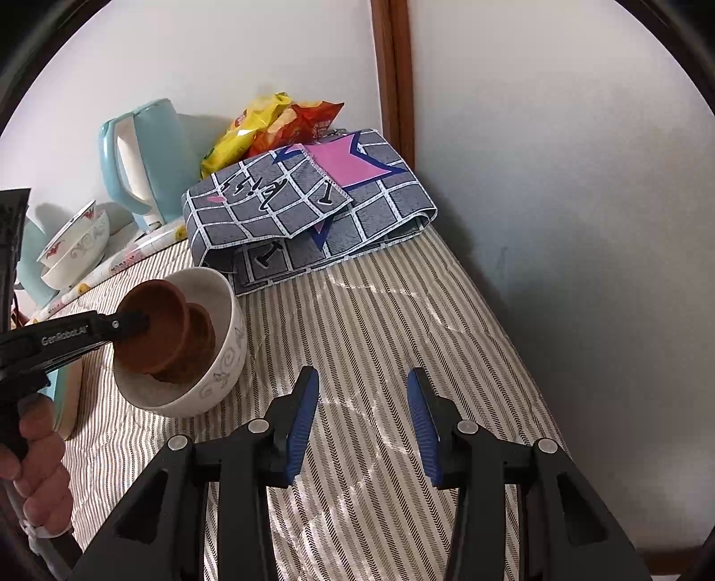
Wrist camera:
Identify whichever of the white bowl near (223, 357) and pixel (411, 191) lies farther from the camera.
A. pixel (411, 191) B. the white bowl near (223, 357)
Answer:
A. pixel (411, 191)
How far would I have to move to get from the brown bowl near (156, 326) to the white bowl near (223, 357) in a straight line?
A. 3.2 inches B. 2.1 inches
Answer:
A. 3.2 inches
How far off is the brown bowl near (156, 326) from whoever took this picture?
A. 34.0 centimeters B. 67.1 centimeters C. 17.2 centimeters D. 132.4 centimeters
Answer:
C. 17.2 centimeters
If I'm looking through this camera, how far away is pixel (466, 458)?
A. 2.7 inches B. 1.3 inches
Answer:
A. 2.7 inches
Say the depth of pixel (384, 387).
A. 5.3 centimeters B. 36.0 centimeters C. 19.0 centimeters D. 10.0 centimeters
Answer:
C. 19.0 centimeters
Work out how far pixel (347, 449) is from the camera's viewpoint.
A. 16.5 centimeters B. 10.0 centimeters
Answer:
A. 16.5 centimeters
